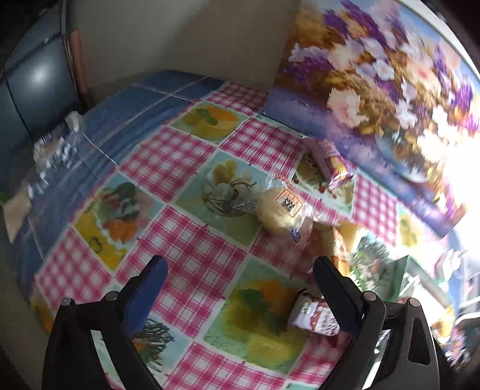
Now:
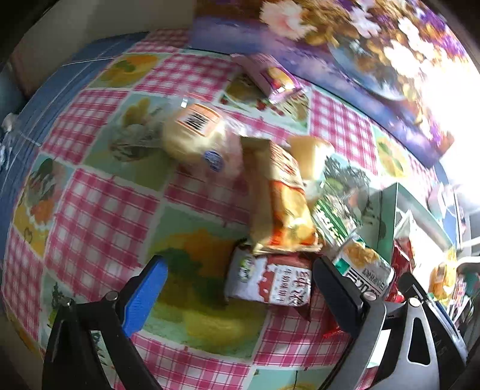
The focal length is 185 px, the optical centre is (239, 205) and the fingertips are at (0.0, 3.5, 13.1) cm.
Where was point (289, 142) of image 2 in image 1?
[339, 222]
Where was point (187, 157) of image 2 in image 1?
[277, 229]
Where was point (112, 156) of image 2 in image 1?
[205, 207]
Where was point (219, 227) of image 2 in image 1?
[287, 279]
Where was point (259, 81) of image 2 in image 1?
[323, 166]
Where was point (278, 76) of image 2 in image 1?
[337, 165]
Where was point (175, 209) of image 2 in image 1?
[258, 262]
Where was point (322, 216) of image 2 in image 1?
[354, 278]
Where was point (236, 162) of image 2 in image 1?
[306, 236]
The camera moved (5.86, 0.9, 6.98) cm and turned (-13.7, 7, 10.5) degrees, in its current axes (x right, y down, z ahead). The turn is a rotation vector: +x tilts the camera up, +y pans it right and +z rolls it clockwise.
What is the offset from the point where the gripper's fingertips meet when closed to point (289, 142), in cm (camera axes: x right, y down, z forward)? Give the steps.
Same point in image 1: (339, 222)
Lens distortion: too large to triangulate
Estimated depth ≈ 16.3 cm
Right of the camera ≈ 4.8 cm
Down from the camera ≈ -6.1 cm
Offset = (right, down, depth) - fingertips = (4.8, -6.1, 16.3) - (0.0, 3.5, 13.1) = (4.8, -9.6, 3.2) cm
Would closing now pinch that exact spot? no
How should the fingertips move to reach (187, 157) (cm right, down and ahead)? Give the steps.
Same point in image 1: (277, 229)
Lens distortion: small
Without the rotation = (277, 229) rotated by (13.7, -7, -10.5) degrees = (254, 180)
Shift in x = 254 - 187 = 67 px
Pixels from centre = 254 - 239 = 15 px
Depth = (focal length × move right - pixels from centre × move ahead) / shift = (185 × 5.86 - 15 × 6.98) / 67 = (1084.1 - 104.7) / 67 = 979.4 / 67 = 14.6 cm
Right of the camera ≈ -4.3 cm
Down from the camera ≈ -4.1 cm
Offset = (right, down, depth) - fingertips = (-4.3, -4.1, 14.6) - (0.0, 3.5, 13.1) = (-4.3, -7.6, 1.5) cm
Would closing now pinch that exact spot? no
